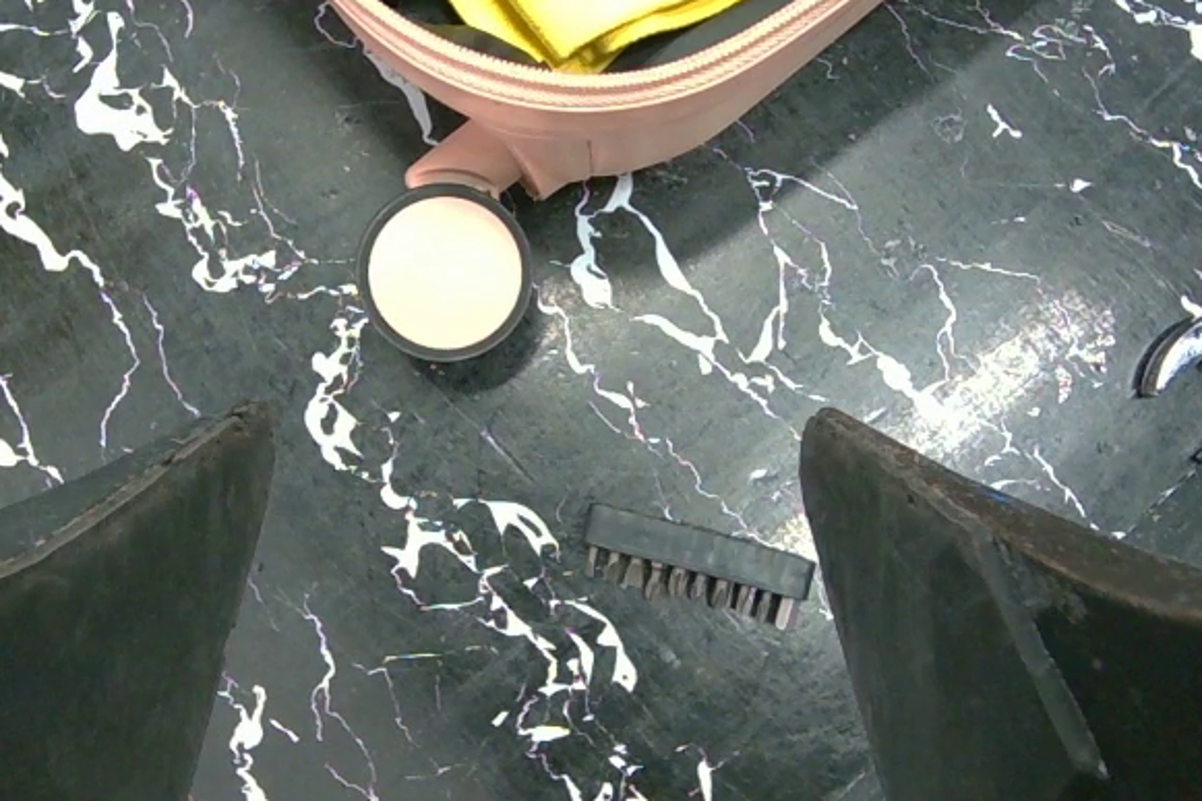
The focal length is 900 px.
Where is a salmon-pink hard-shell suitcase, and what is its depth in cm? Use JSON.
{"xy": [559, 131], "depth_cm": 22.8}
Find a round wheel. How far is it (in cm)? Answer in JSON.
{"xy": [443, 261], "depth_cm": 27.0}
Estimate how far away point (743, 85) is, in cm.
23.2
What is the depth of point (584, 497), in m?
0.310
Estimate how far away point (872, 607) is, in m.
0.117
